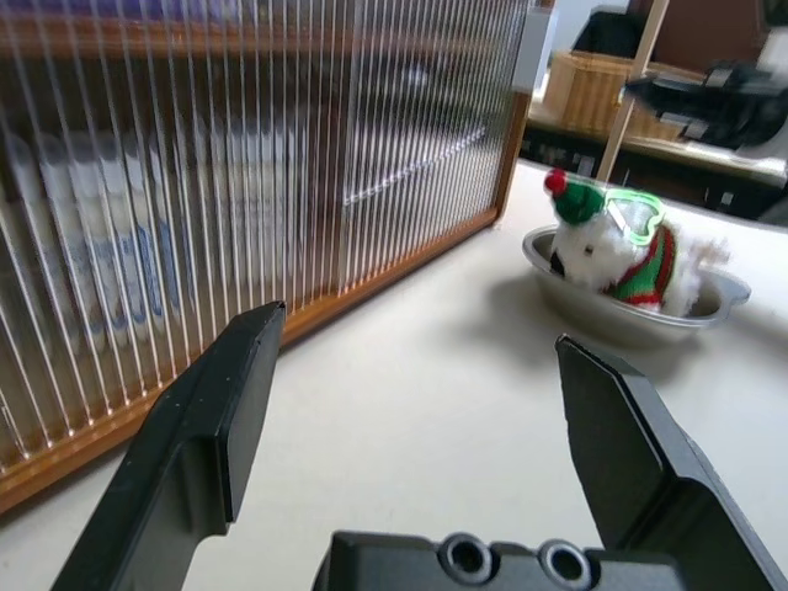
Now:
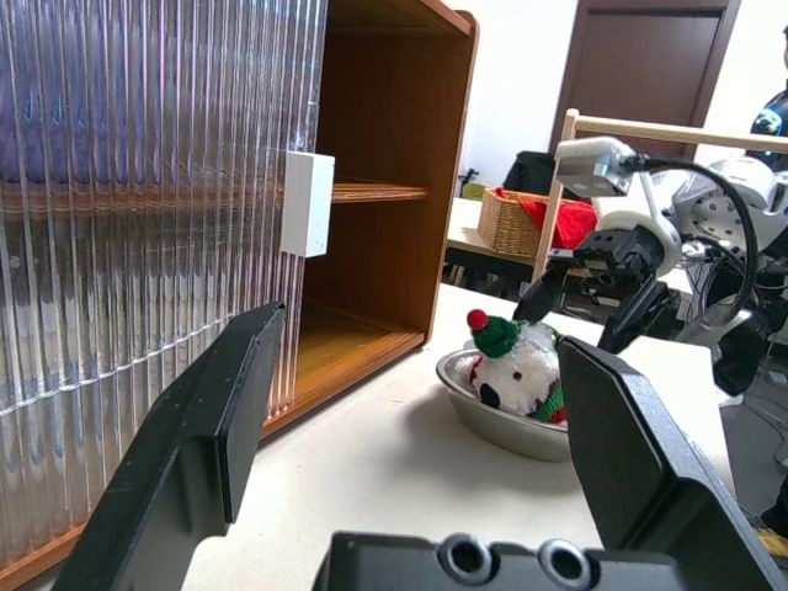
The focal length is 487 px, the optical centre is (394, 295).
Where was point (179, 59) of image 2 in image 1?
out of view
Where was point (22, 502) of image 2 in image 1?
[112, 365]
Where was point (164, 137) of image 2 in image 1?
out of view
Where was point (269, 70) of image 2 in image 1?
out of view
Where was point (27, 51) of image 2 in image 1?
out of view
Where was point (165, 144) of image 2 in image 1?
out of view
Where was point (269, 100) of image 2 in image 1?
out of view
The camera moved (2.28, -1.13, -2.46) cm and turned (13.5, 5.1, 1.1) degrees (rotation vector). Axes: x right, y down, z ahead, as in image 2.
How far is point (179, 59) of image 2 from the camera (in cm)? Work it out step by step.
Same point in image 1: out of view, so can't triangulate
Depth ≈ 21.2 cm
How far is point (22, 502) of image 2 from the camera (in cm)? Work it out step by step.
Same point in image 1: (112, 365)
Lens distortion: small
Corrected for the turn = (112, 365) rotated by (-13.5, -5.1, -1.1) degrees = (31, 504)
Parallax in x = 31 - 22 = 9 px, too small to triangulate
Depth ≈ 19.1 cm
